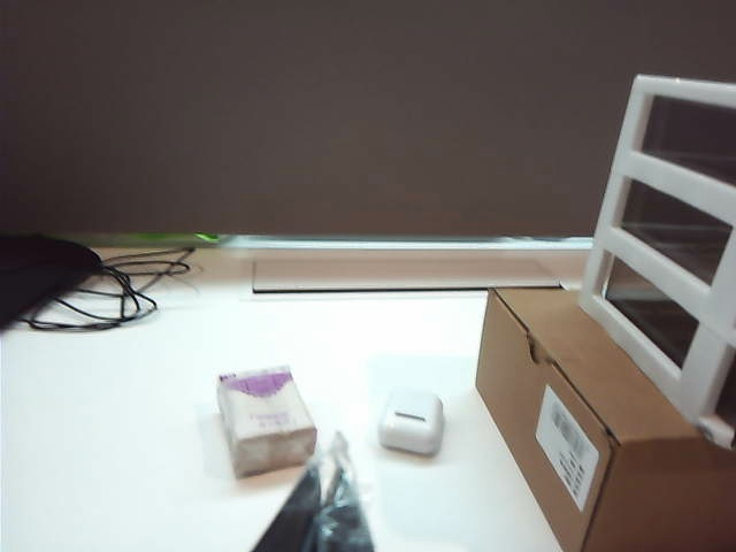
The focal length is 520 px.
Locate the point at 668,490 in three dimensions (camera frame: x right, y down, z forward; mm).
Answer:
(149, 109, 269)

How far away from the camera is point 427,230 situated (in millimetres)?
699

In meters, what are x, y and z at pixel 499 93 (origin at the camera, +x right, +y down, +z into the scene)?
(0.146, -0.221, 0.629)

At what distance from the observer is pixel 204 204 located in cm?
63.1

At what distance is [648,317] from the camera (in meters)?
0.323

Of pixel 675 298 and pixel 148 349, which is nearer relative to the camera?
pixel 675 298

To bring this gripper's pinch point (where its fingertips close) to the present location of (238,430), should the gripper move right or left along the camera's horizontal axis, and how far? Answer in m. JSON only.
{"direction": "left", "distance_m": 0.078}

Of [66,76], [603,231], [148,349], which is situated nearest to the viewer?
[603,231]

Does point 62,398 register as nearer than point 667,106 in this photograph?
No

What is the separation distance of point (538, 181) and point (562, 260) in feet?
0.389

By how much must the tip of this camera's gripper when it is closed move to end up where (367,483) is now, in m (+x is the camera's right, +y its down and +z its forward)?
(0.003, 0.094, 0.240)

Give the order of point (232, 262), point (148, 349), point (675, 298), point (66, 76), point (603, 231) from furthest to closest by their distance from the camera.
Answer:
point (232, 262), point (66, 76), point (148, 349), point (603, 231), point (675, 298)

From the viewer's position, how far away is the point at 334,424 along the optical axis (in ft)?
1.261

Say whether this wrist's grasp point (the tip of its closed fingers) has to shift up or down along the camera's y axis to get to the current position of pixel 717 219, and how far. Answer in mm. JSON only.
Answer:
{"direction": "up", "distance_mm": 68}

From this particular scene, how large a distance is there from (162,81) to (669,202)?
500mm

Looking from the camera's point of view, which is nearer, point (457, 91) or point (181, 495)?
point (181, 495)

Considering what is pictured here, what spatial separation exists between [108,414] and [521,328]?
299mm

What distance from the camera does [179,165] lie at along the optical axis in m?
0.604

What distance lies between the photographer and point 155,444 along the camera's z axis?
35.5 cm

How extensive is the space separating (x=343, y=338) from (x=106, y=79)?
14.52 inches

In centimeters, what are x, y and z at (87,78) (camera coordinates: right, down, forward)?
(-30.1, -20.7, 54.5)

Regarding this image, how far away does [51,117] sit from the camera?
556 mm

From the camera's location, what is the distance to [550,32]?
1.979 feet

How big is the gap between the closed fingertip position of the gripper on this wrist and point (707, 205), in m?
0.251

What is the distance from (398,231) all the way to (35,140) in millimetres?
425

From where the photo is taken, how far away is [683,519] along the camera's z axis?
28.0cm

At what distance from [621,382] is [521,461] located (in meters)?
0.095
